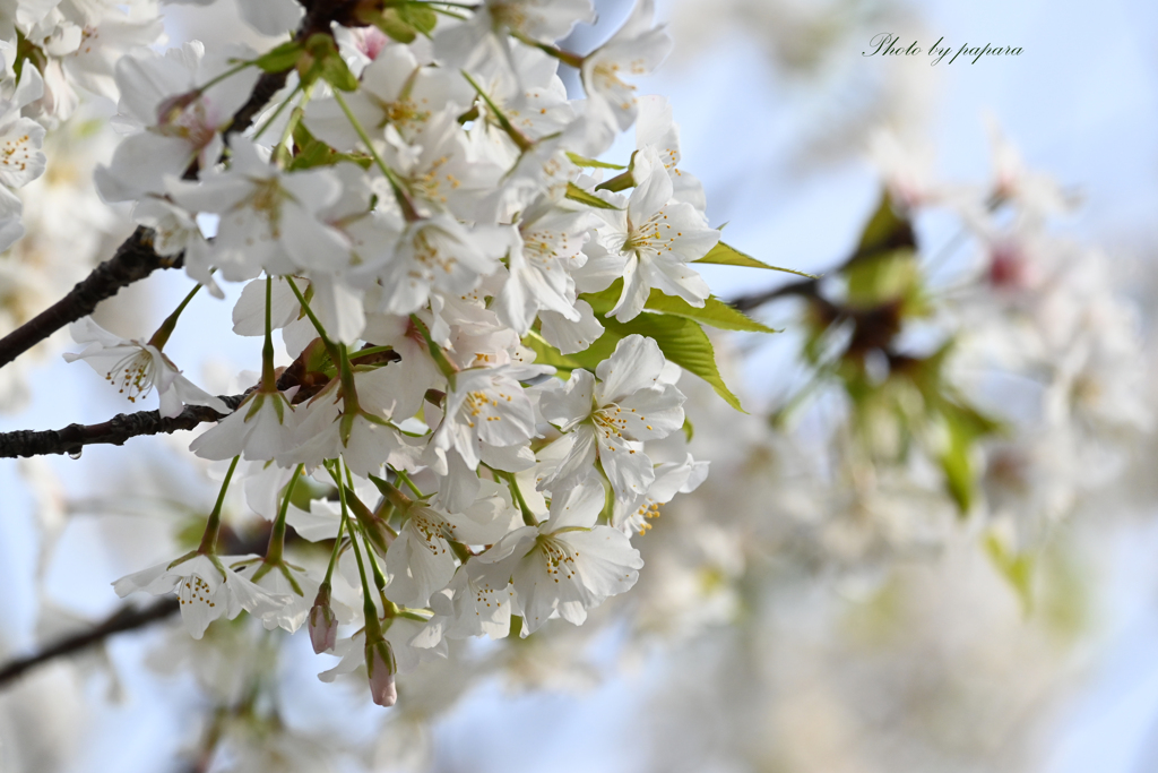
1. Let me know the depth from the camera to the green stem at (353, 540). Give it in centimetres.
Approx. 24.9 cm
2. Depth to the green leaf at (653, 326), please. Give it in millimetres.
Approx. 262 mm
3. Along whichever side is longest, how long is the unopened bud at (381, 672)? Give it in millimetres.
Approx. 13 mm
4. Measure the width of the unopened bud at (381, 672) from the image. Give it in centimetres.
Approx. 0.6 cm
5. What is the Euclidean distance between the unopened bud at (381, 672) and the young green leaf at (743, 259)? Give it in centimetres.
Approx. 11.1 cm
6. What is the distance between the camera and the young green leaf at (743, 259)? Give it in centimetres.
Approx. 25.4 cm
